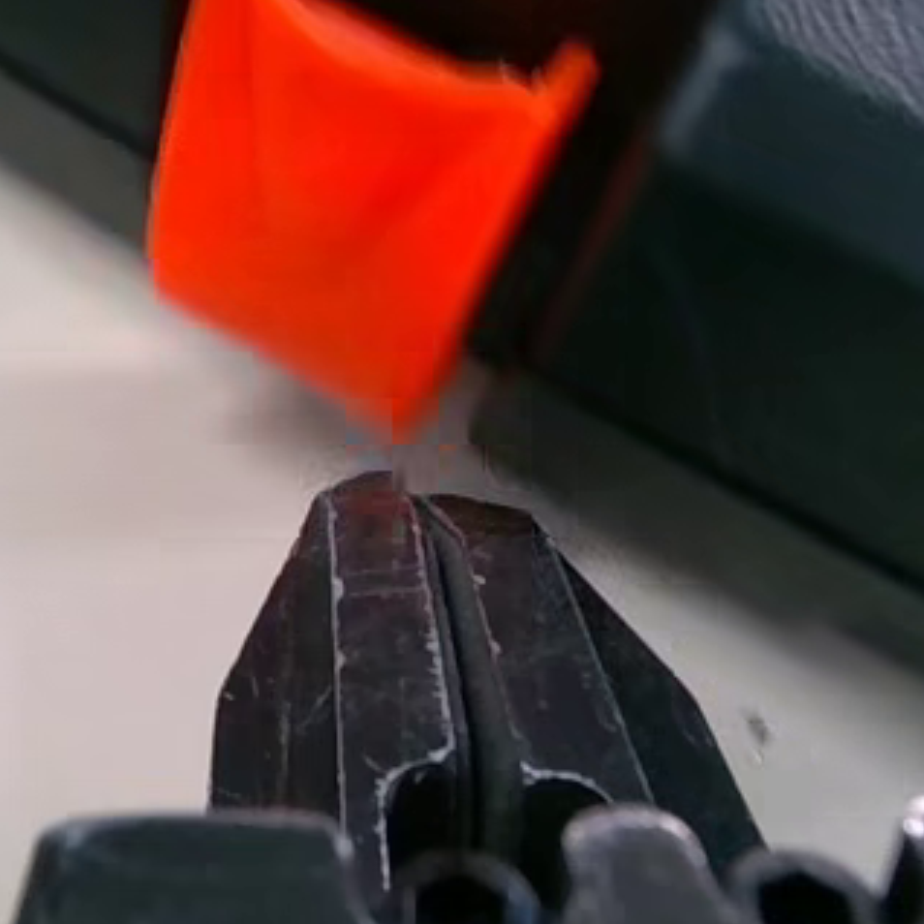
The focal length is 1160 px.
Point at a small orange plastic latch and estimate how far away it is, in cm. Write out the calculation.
Position in the image: (350, 172)
Edges: (174, 76), (504, 247)
Size in pixels = sqrt((504 - 174)^2 + (247 - 76)^2) = 372 px
True size: about 2.8 cm
Distance from the camera = focal length * true size / size in pixels = 1160 * 2.8 / 372 = 8.7 cm
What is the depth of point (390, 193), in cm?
8.3
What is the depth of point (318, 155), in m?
0.08
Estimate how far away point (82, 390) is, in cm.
12.4
